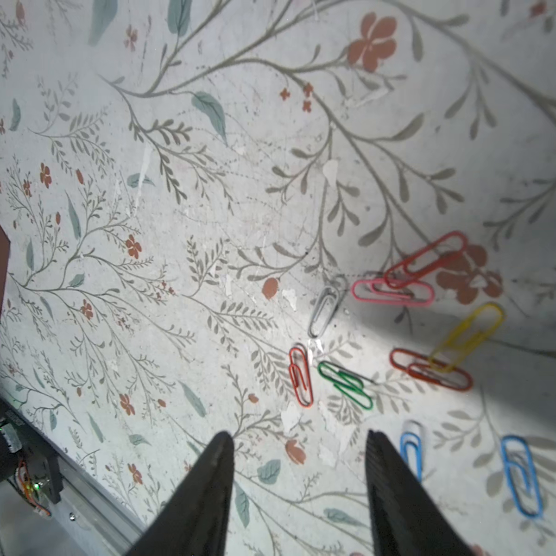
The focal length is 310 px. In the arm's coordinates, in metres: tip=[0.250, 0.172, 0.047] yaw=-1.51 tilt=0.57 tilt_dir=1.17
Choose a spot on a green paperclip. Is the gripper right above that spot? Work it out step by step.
Green paperclip: at (349, 385)
Spot straight below the gripper: (354, 383)
Offset right in the picture ≈ -0.002 m
Offset up in the picture ≈ -0.001 m
Picture right, in the arm's axes = (cos(yaw), sin(yaw)) = (cos(-1.51), sin(-1.51)) = (0.061, -0.998)
Picture up, in the arm's axes = (-sin(yaw), cos(yaw)) = (0.998, 0.061)
Move = offset right × picture right + offset up × picture up = -0.002 × (0.061, -0.998) + (-0.001) × (0.998, 0.061) = (-0.001, 0.002) m
New position = tip + move = (0.250, 0.172) + (-0.001, 0.002) = (0.249, 0.174) m
Distance to move = √((-0.001)² + 0.002²) = 0.002 m
Lined up (within 0.02 m)? 0.002 < 0.02, so yes
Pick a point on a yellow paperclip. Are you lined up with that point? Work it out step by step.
Yellow paperclip: at (460, 348)
Spot straight below the gripper: (354, 383)
Offset right in the picture ≈ 0.038 m
Offset up in the picture ≈ 0.025 m
Picture right, in the arm's axes = (cos(yaw), sin(yaw)) = (cos(-1.51), sin(-1.51)) = (0.061, -0.998)
Picture up, in the arm's axes = (-sin(yaw), cos(yaw)) = (0.998, 0.061)
Move = offset right × picture right + offset up × picture up = 0.038 × (0.061, -0.998) + 0.025 × (0.998, 0.061) = (0.027, -0.036) m
New position = tip + move = (0.250, 0.172) + (0.027, -0.036) = (0.277, 0.136) m
Distance to move = √(0.027² + (-0.036)²) = 0.045 m
Lined up (within 0.02 m)? 0.045 ≥ 0.02, so no
